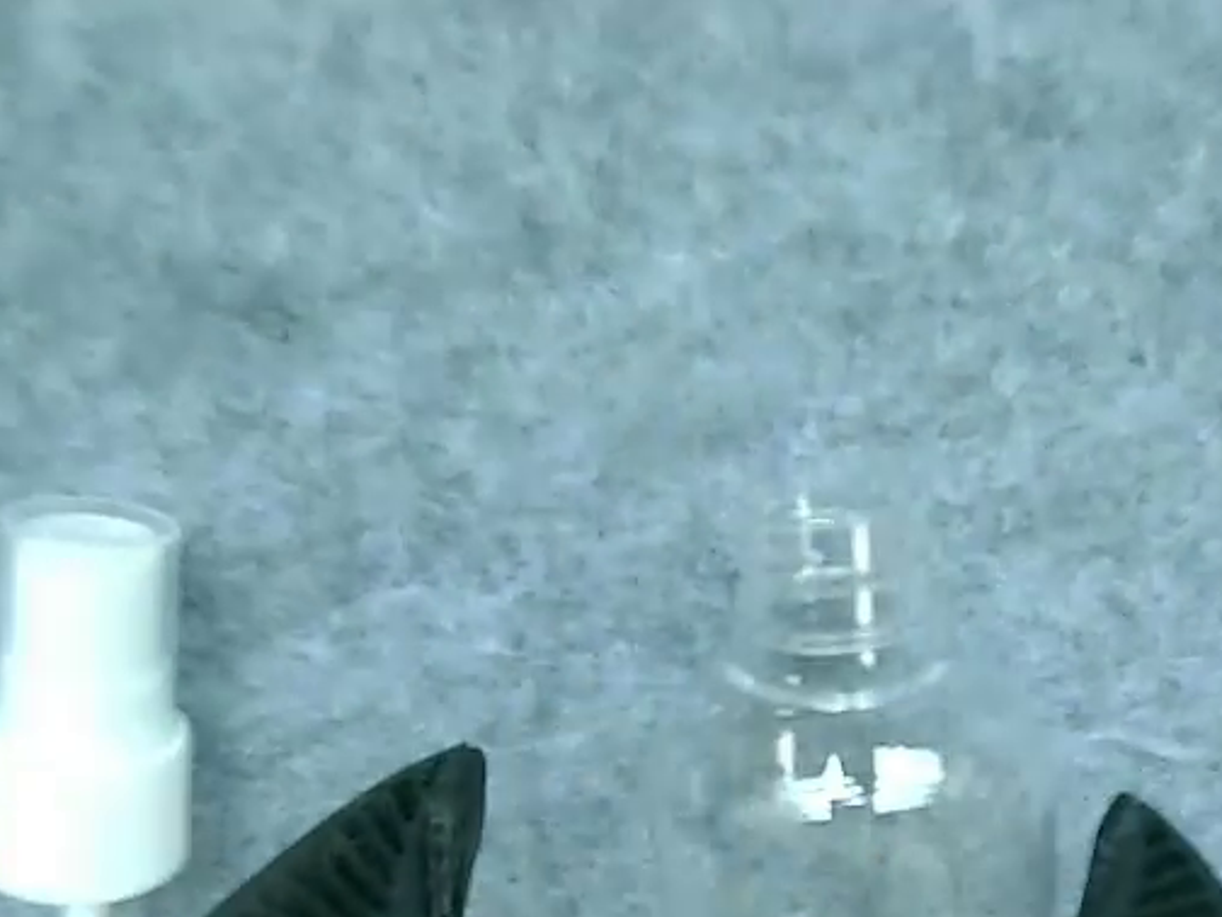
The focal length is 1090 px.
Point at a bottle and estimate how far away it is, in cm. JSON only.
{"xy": [859, 862], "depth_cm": 14.0}
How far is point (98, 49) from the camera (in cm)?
10.6
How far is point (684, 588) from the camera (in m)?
0.13
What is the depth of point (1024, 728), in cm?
13.3
